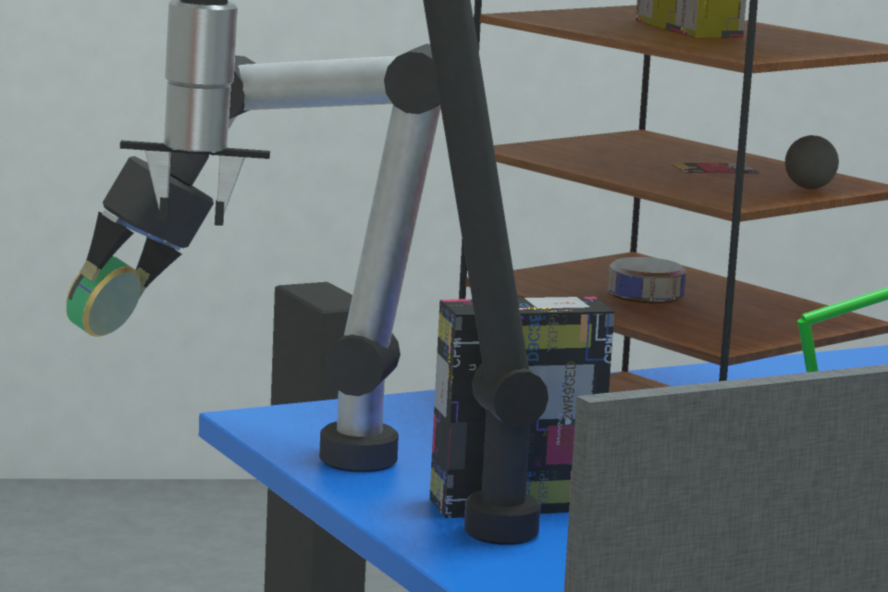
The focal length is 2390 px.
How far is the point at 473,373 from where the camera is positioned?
2.35m

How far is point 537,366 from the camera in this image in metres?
2.37

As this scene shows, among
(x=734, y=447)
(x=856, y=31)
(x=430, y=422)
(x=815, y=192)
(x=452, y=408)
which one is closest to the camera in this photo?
(x=734, y=447)

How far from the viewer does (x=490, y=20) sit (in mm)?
2619

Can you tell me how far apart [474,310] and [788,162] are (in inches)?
17.28

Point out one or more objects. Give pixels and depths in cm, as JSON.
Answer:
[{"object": "ball", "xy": [811, 162], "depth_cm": 249.9}, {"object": "can", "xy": [647, 280], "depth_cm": 261.9}]

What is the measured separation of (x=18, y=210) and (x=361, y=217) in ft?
2.45

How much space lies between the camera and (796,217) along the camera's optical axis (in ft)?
17.79

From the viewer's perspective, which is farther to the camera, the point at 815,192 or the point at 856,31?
the point at 856,31

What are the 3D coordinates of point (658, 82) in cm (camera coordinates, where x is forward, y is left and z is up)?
(529.9, -47.5, 47.3)

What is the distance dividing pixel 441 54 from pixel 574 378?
1.257 feet

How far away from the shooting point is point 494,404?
227.2 centimetres

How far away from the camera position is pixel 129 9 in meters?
5.09

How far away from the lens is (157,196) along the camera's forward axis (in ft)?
7.04

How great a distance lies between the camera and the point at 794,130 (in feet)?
17.62

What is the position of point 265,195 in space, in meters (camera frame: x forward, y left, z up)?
(5.232, 0.390, 0.220)

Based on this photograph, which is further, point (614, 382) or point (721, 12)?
point (614, 382)

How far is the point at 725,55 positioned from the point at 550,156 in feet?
0.97
